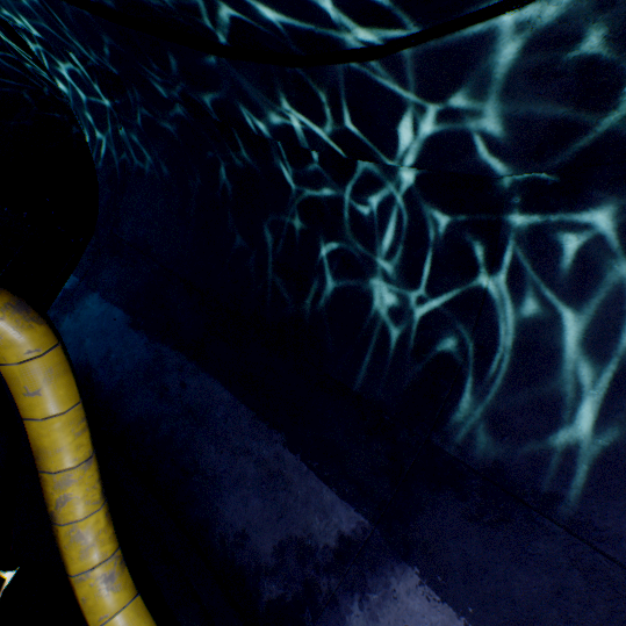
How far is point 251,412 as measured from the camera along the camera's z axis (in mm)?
4563

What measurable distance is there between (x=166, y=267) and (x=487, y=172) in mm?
4625

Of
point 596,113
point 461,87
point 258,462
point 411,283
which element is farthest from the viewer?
point 258,462

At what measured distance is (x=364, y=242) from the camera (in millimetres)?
3732

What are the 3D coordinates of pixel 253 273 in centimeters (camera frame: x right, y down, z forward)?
(-81, -51, 495)

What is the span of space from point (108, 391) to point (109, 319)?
3.69ft

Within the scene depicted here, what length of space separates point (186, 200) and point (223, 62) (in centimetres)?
259

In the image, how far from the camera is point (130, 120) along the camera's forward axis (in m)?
5.05

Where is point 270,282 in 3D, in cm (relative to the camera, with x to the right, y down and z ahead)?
(-57, -38, 480)

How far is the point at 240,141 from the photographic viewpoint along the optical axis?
409cm

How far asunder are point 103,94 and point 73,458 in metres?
4.78

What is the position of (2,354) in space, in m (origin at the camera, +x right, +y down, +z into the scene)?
(-2.04, 0.28, 2.31)

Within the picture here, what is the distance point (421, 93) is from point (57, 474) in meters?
3.56

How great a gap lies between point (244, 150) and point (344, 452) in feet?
11.3

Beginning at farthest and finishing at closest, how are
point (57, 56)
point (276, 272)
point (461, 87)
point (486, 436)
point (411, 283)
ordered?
point (57, 56) → point (276, 272) → point (411, 283) → point (486, 436) → point (461, 87)

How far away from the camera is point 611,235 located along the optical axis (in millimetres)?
2183

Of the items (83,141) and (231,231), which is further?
(83,141)

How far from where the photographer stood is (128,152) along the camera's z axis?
5.44 metres

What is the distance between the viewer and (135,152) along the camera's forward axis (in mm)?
5365

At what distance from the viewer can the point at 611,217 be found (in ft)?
7.01

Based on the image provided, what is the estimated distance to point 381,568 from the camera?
3182 mm

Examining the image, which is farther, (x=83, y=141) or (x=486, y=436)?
(x=83, y=141)

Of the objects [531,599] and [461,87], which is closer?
[461,87]
